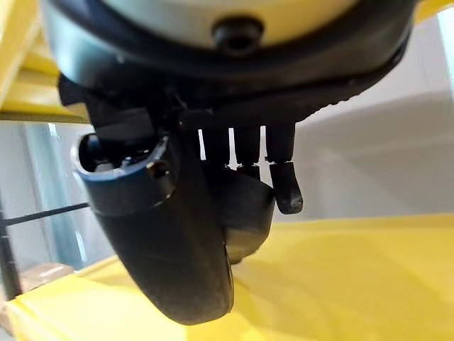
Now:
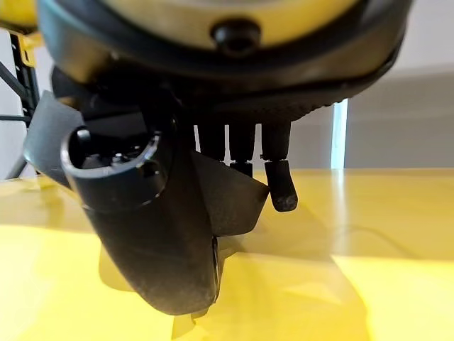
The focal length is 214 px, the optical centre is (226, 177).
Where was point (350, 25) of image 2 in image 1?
on the gripper
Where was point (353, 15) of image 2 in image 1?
on the gripper
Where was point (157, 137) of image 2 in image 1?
moved
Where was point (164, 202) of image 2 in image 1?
on the gripper
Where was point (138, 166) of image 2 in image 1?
moved
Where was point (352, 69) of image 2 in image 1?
on the gripper
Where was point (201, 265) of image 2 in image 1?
on the gripper
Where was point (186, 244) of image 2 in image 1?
on the gripper
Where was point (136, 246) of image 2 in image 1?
on the gripper
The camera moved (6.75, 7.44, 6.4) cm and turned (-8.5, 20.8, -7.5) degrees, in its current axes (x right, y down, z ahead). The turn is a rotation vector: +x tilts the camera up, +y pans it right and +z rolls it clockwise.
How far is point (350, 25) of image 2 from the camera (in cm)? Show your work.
Match in image 1: it moves with the camera, so can't triangulate
Estimated depth ≈ 4.4 cm
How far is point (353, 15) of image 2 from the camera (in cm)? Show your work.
Match in image 1: it moves with the camera, so can't triangulate
Estimated depth ≈ 4.3 cm
